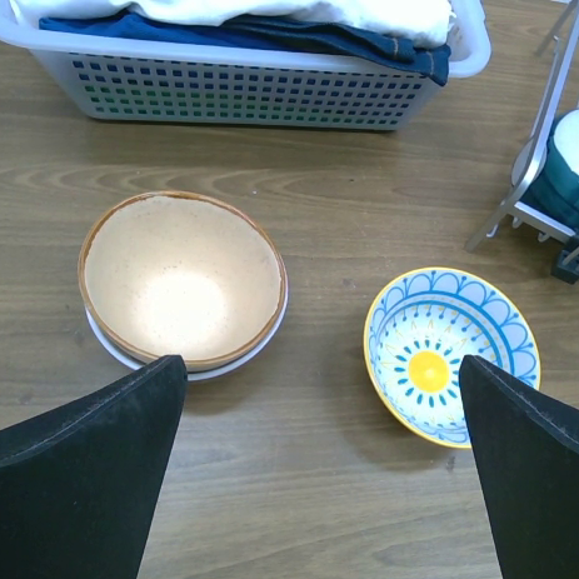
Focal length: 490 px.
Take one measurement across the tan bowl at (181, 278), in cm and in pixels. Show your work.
Physical span ≈ 11.2 cm
Edge pixels: (79, 258), (283, 301)
Span in pixels = √((283 − 79)² + (301 − 258)²) = 208 px
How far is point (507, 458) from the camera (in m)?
0.110
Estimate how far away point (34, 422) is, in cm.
9.3
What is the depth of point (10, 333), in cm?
31.8
